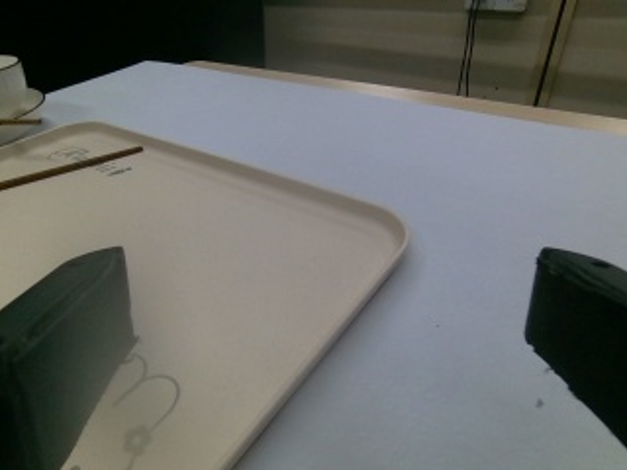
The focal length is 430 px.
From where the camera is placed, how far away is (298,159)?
14.13 inches

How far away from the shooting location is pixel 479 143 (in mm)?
374

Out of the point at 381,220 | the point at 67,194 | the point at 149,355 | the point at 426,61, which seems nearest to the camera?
the point at 149,355

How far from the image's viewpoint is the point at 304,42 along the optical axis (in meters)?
1.791

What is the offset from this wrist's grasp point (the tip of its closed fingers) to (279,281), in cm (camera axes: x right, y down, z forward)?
(-2.1, 1.9, 11.9)

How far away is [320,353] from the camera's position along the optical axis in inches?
7.28

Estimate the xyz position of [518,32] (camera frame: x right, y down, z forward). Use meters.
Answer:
(0.642, -0.638, 1.368)

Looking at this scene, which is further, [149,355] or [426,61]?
[426,61]

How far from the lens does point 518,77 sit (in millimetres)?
1424

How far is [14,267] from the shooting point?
0.811ft

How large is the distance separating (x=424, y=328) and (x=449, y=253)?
0.205 feet

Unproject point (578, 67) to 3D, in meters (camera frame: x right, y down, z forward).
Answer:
(0.806, -0.510, 1.335)

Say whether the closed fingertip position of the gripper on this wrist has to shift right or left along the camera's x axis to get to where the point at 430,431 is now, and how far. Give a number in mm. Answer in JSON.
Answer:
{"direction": "right", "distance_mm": 41}

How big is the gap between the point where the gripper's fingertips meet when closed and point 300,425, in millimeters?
88

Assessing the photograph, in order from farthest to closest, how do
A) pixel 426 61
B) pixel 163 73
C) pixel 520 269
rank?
1. pixel 426 61
2. pixel 163 73
3. pixel 520 269

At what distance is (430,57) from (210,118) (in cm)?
131.8

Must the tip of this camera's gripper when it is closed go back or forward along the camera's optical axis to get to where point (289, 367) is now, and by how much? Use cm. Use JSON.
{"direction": "forward", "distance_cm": 7.3}

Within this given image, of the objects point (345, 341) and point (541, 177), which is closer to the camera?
point (345, 341)

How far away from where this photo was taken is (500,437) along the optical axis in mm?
160

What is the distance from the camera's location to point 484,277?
0.234 metres

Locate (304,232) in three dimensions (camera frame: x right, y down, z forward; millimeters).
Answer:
(-6, -2, 268)

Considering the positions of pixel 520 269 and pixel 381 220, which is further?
pixel 381 220

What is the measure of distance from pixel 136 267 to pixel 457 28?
1.516 m

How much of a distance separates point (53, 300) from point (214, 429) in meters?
0.119

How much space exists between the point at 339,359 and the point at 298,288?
0.157ft

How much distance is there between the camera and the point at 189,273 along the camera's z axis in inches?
9.42

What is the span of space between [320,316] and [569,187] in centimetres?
21.6
